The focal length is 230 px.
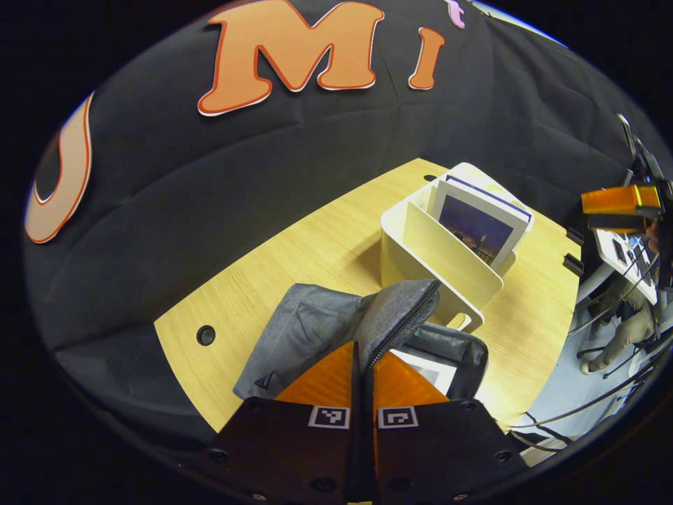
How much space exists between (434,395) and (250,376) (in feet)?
1.268

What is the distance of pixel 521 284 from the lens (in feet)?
1.376

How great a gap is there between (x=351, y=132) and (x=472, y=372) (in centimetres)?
63.8

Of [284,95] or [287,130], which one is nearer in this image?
[284,95]

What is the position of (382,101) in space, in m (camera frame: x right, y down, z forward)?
(0.110, -0.463, 0.465)

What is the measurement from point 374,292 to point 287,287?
7.62 inches

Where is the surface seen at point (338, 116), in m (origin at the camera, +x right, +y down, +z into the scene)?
(-0.004, -0.353, 0.428)

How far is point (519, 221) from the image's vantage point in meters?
0.252

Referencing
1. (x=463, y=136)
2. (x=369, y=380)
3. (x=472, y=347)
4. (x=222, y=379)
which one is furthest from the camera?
(x=463, y=136)

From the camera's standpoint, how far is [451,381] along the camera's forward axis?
0.274m

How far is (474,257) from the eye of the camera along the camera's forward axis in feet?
1.082

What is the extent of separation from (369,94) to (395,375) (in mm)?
609

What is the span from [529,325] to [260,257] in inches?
27.19

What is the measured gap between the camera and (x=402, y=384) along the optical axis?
8.5 centimetres

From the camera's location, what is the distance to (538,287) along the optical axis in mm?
401

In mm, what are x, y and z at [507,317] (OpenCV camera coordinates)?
(376, 164, 371)

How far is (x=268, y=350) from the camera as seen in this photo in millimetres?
372

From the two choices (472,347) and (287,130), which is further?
(287,130)

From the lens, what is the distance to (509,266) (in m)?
0.346

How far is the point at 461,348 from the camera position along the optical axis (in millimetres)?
292

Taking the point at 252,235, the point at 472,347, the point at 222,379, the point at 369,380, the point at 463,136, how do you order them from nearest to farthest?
1. the point at 369,380
2. the point at 472,347
3. the point at 222,379
4. the point at 252,235
5. the point at 463,136

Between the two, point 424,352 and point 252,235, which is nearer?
point 424,352

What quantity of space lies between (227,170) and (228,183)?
0.103 feet
